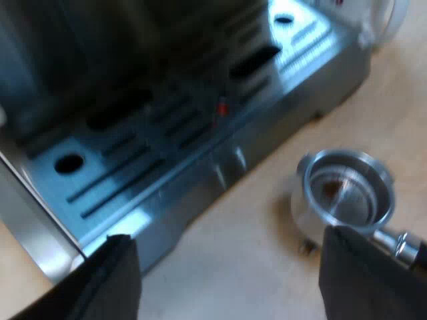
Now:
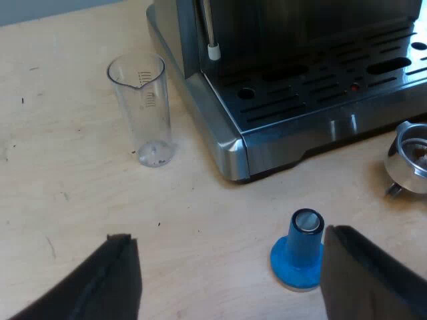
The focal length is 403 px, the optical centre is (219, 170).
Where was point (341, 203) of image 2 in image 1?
[253, 281]
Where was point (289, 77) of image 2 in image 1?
[129, 115]
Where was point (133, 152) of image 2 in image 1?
out of view
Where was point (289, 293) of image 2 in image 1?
out of view
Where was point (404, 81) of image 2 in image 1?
[282, 82]
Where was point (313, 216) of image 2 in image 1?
out of view
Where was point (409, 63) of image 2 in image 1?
[279, 49]
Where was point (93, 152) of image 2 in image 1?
out of view
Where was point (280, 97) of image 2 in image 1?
[124, 154]
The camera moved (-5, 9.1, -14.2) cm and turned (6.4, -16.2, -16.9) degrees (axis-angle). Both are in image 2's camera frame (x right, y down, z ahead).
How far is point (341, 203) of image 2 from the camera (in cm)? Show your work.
Same point in image 1: (253, 281)
Lens distortion: small
Corrected for the turn = (253, 281) rotated by (-6.4, 16.2, 16.9) degrees = (331, 362)
Disparity in y = 362 − 203 = 159 px
Pixels from centre = 362 − 170 = 192 px
Depth = (focal length × move down − pixels from centre × move ahead) / disparity = (403 × 9.1 − 192 × (-14.2)) / 159 = (3667.3 − (-2726.4)) / 159 = 6393.7 / 159 = 40.2 cm
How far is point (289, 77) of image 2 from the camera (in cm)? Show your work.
Same point in image 1: (129, 115)
Lens distortion: small
Corrected for the turn = (129, 115) rotated by (-6.4, 16.2, 16.9) degrees = (256, 154)
Disparity in y = 154 − 77 = 77 px
Pixels from centre = 154 − 170 = -16 px
Depth = (focal length × move down − pixels from centre × move ahead) / disparity = (403 × 9.1 − (-16) × (-14.2)) / 77 = (3667.3 − 227.2) / 77 = 3440.1 / 77 = 44.7 cm
